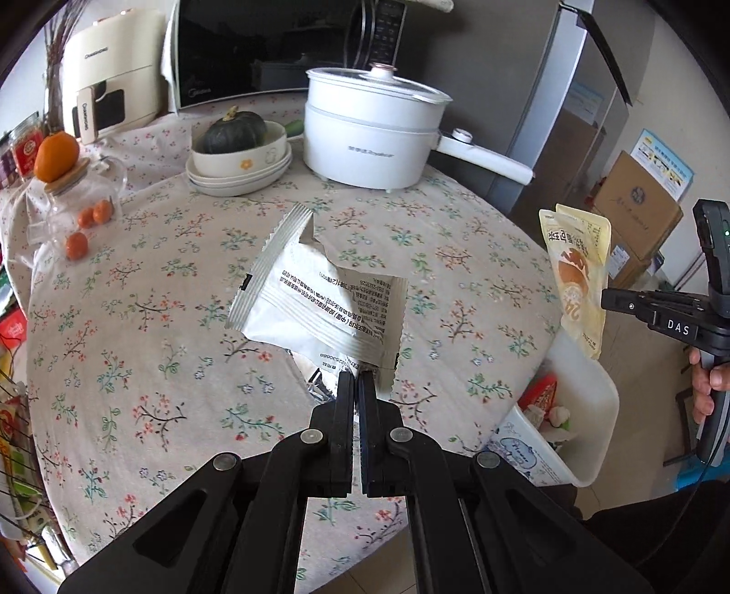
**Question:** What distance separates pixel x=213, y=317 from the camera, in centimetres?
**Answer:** 24.6 centimetres or so.

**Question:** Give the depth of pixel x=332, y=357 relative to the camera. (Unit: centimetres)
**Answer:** It's roughly 11.9 centimetres from the lens.

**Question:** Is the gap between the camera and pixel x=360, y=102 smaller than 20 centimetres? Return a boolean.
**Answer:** False

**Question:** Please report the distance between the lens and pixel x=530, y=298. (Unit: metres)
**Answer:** About 0.332 metres.

